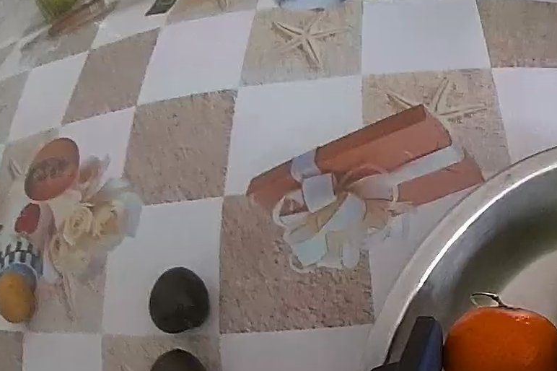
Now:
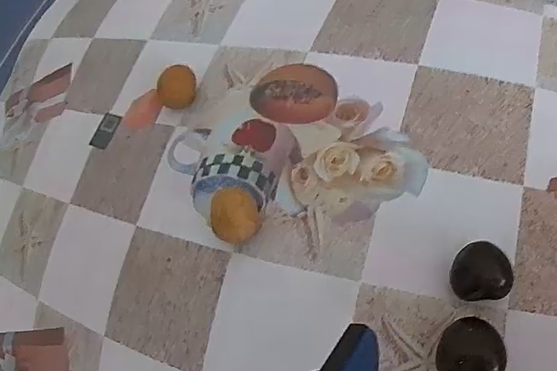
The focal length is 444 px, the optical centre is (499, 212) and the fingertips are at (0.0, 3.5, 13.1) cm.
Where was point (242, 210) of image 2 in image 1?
[13, 292]
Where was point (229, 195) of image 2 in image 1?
[2, 282]
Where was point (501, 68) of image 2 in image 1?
[207, 79]
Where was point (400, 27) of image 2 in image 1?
[126, 74]
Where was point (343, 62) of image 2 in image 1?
[83, 126]
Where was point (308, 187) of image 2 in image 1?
[61, 254]
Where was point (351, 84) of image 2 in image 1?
[88, 145]
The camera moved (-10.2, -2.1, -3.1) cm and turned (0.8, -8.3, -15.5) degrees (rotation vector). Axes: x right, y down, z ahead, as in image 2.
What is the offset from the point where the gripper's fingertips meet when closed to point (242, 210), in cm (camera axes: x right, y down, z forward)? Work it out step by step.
Same point in image 1: (13, 292)
Lens distortion: too large to triangulate
Estimated depth ≈ 17.1 cm
Right of the camera ≈ -11.2 cm
Down from the camera ≈ -0.1 cm
Offset = (right, down, depth) - fingertips = (-11.2, -0.1, 17.1) - (0.0, 3.5, 13.1) = (-11.2, -3.6, 4.0) cm
If I closed now, would that point be between the fingertips? no
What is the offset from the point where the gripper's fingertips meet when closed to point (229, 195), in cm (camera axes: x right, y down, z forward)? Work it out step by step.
Same point in image 1: (2, 282)
Lens distortion: too large to triangulate
Estimated depth ≈ 16.9 cm
Right of the camera ≈ -11.9 cm
Down from the camera ≈ -0.7 cm
Offset = (right, down, depth) - fingertips = (-11.9, -0.7, 16.9) - (0.0, 3.5, 13.1) = (-11.9, -4.2, 3.8) cm
If I closed now, would that point be between the fingertips? no
